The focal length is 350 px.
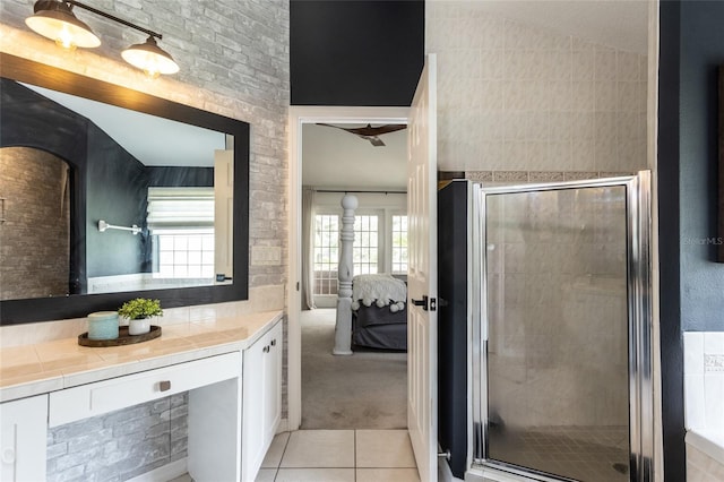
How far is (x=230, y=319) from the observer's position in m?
1.99

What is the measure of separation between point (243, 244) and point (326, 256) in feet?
17.2

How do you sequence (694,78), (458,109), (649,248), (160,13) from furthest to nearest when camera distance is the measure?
1. (458,109)
2. (160,13)
3. (649,248)
4. (694,78)

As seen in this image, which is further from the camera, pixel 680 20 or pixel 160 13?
pixel 160 13

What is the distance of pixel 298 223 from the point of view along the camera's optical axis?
240 centimetres

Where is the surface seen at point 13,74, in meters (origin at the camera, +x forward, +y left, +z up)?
(1.44, 1.43, 0.68)

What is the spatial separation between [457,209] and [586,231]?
746 mm

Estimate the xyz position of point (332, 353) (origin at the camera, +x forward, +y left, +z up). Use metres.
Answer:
(4.07, 0.35, -1.31)

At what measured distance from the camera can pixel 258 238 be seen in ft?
7.36

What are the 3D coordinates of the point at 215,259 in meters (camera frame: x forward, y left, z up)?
(2.06, 0.86, -0.11)

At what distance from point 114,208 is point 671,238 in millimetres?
2358

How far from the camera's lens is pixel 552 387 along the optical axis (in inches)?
80.7

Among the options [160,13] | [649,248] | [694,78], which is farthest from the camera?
[160,13]

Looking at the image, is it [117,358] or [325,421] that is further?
[325,421]

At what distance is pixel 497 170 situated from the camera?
91.9 inches

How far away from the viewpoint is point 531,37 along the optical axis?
2.32m

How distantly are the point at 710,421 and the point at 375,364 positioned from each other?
2.82 meters

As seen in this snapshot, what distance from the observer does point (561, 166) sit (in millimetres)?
2326

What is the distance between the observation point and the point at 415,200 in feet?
6.71

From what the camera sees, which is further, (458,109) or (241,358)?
(458,109)

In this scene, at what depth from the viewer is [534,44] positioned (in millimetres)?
2324

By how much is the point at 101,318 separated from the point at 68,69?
113 centimetres

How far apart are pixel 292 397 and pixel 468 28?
109 inches
